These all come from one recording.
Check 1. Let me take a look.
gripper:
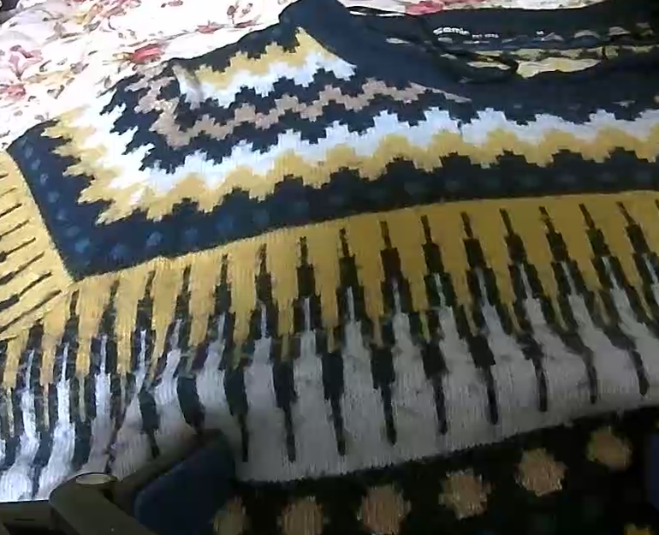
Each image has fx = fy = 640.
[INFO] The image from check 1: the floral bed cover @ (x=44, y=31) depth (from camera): 0.331 m
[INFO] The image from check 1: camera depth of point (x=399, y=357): 0.151 m
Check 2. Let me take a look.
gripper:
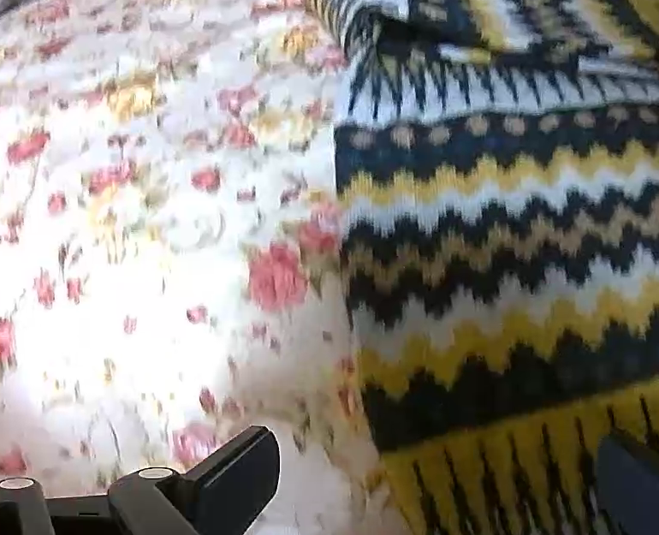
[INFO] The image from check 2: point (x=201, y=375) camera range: 0.222 m
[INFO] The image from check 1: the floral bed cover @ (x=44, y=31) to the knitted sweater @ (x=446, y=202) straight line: 0.278 m
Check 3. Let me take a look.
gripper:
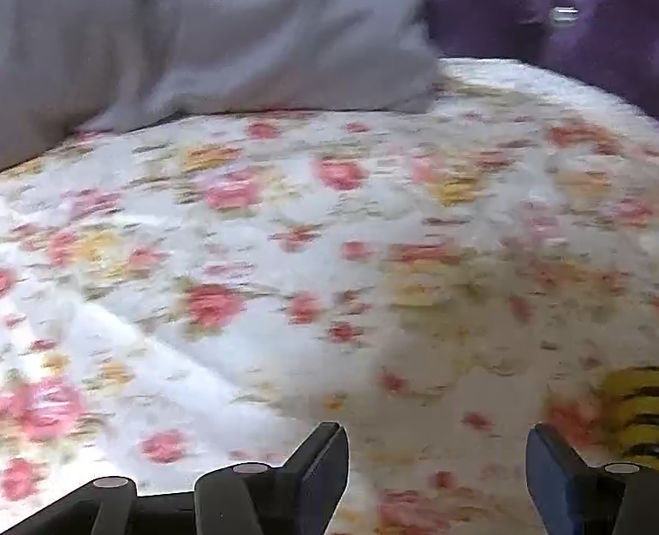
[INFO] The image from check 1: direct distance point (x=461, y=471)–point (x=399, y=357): 0.032 m
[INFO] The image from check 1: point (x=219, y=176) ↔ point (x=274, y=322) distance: 0.067 m
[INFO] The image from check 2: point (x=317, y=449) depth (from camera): 0.204 m
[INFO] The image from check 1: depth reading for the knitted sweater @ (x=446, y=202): 0.186 m
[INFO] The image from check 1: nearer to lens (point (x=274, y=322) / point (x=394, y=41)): Point (x=274, y=322)
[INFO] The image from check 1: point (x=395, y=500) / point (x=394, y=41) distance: 0.193 m
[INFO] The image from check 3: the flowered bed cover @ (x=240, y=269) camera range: 0.256 m
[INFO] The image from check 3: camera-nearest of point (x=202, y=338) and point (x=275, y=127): Point (x=202, y=338)
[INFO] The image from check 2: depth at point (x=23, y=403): 0.221 m
